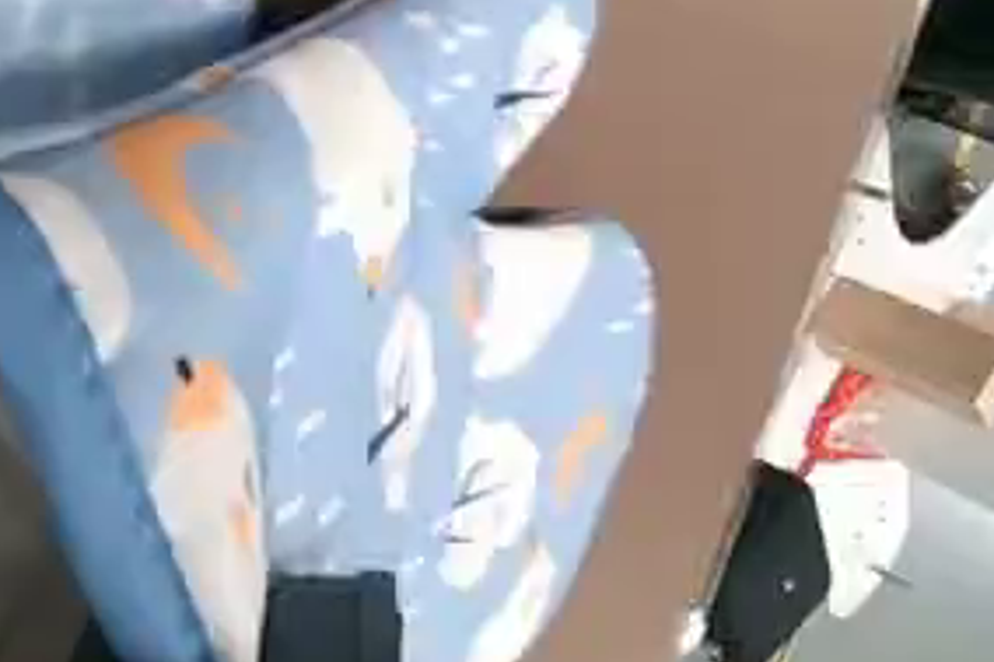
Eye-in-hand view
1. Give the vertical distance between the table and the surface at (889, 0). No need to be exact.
Its height is 0.00 m.
